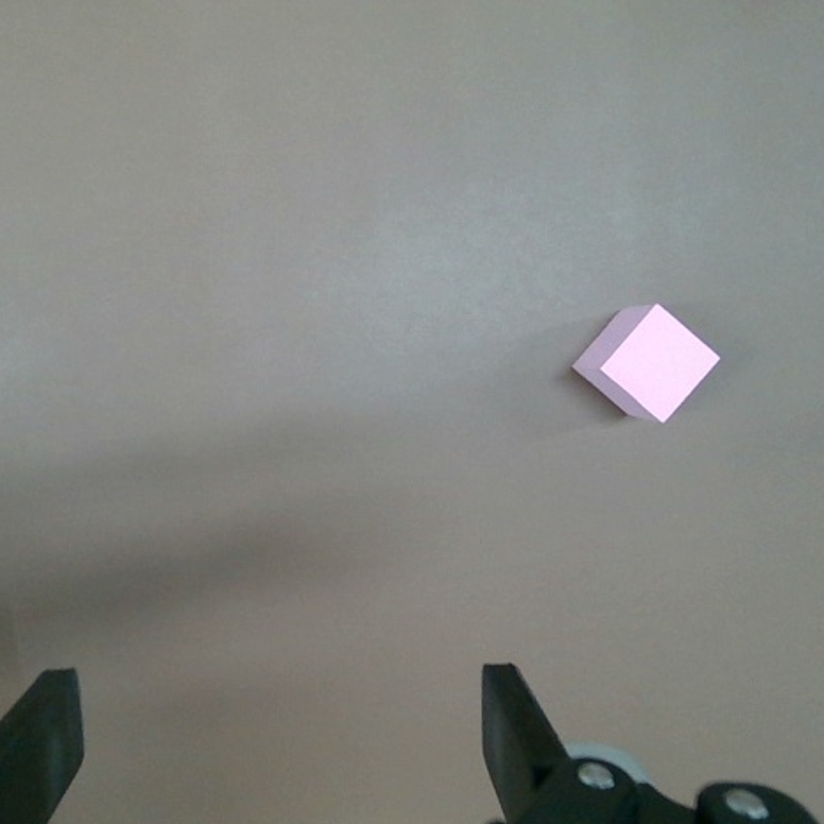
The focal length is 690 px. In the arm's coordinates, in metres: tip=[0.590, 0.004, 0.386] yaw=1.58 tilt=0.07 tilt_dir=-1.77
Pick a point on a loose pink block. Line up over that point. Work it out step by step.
Loose pink block: pixel (651, 362)
Going straight down, the gripper lands at: (346, 450)
Error right in the picture ≈ 0.216 m
Error up in the picture ≈ 0.070 m
Picture right, in the arm's axes = (cos(yaw), sin(yaw)) = (cos(1.58), sin(1.58)) = (-0.009, 1.000)
Picture up, in the arm's axes = (-sin(yaw), cos(yaw)) = (-1.000, -0.009)
Move = error right × picture right + error up × picture up = 0.216 × (-0.009, 1.000) + 0.070 × (-1.000, -0.009) = (-0.072, 0.215) m
New position = tip + move = (0.590, 0.004) + (-0.072, 0.215) = (0.518, 0.219) m
Length of the move = √((-0.072)² + 0.215²) = 0.227 m
Lined up to begin with (within 0.02 m)? 0.227 ≥ 0.02, so no
